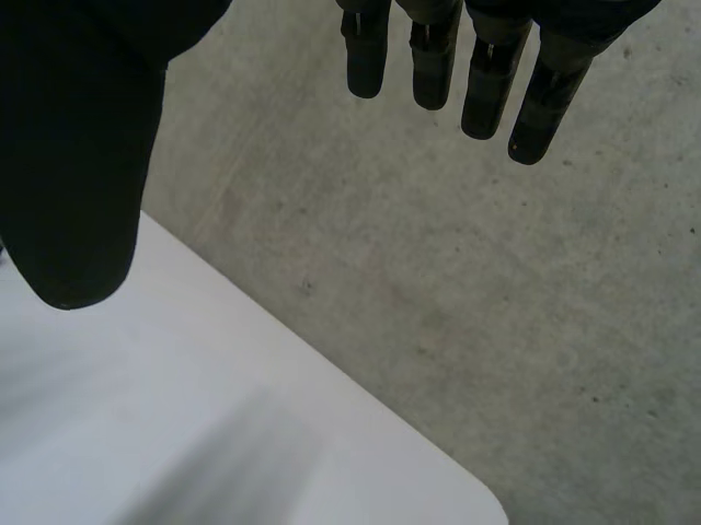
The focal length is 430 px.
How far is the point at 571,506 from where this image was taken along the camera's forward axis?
64.3 centimetres

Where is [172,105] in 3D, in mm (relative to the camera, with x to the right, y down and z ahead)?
(-284, -251, 701)

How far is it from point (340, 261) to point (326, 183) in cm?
12.3

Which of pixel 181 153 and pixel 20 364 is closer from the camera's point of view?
pixel 20 364

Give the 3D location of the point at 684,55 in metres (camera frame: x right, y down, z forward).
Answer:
(0.419, -0.254, 0.532)

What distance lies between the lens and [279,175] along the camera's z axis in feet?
2.218

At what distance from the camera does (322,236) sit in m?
0.673

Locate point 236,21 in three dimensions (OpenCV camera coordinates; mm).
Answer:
(-170, -367, 659)

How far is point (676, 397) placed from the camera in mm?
590

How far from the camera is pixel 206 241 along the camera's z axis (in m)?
0.720

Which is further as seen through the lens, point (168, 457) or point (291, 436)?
point (291, 436)

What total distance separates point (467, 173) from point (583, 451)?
0.442m

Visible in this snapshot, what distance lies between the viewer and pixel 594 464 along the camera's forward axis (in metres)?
0.627

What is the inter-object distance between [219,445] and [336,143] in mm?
439

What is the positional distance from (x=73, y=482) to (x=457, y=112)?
0.588 meters

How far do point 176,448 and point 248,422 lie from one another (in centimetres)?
9.4

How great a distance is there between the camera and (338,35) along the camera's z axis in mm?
629

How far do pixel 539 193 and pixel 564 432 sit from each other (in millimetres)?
353

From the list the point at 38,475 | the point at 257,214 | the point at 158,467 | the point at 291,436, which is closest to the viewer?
the point at 38,475

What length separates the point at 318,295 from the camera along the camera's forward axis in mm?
688

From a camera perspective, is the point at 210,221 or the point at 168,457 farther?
the point at 210,221

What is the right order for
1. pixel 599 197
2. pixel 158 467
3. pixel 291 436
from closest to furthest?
pixel 158 467 < pixel 291 436 < pixel 599 197

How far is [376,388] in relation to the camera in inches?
26.98
